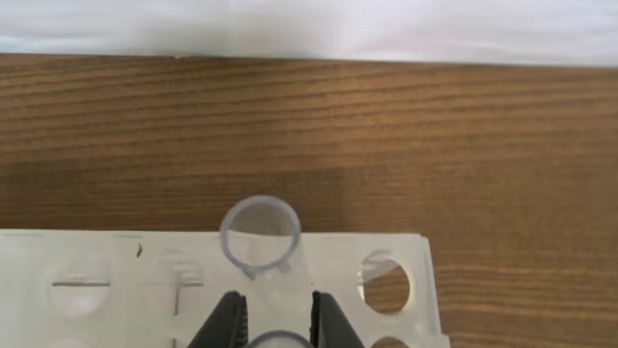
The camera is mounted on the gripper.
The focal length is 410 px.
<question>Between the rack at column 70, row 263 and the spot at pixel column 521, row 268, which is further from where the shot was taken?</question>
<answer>The spot at pixel column 521, row 268</answer>
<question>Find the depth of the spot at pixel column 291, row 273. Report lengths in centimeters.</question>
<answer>12.9 centimeters</answer>
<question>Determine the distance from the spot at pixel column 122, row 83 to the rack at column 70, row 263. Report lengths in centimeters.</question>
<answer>14.5 centimeters</answer>
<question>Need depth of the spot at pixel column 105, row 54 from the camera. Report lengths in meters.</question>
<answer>0.241 meters</answer>
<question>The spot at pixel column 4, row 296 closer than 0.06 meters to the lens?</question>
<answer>No</answer>
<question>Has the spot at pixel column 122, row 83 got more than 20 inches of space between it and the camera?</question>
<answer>No</answer>
